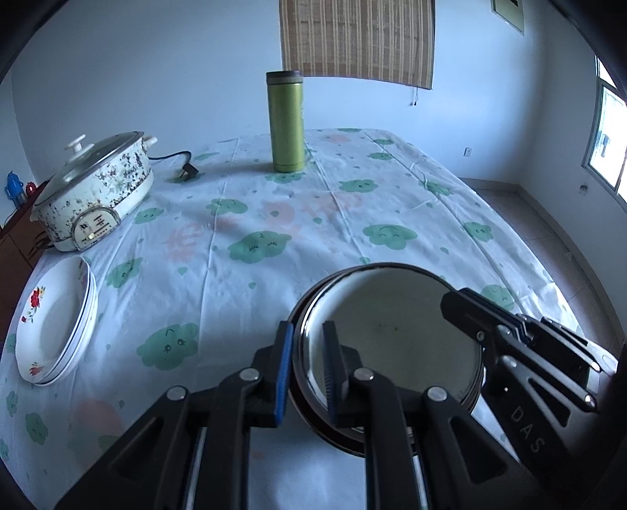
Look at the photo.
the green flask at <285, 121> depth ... 339 mm
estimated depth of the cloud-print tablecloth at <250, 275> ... 242 mm
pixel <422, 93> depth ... 1378 mm
